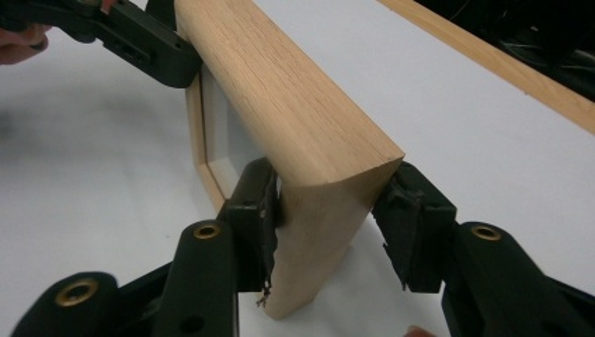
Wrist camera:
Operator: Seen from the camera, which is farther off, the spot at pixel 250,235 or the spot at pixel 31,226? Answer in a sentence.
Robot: The spot at pixel 31,226 is further away.
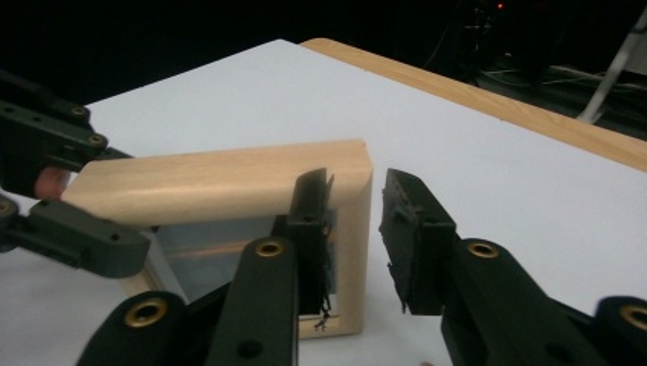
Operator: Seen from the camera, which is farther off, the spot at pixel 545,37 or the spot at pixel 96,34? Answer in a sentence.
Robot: The spot at pixel 545,37 is further away.
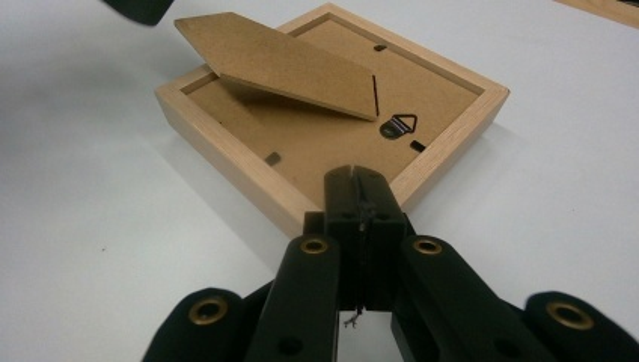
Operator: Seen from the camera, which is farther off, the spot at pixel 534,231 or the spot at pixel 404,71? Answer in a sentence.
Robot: The spot at pixel 404,71 is further away.
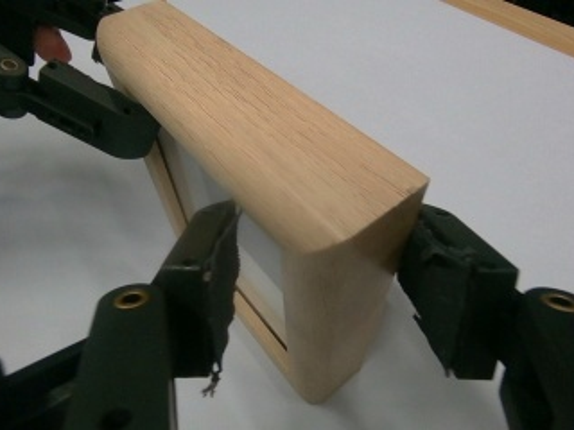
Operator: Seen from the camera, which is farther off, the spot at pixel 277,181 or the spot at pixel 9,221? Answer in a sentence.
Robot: The spot at pixel 9,221 is further away.
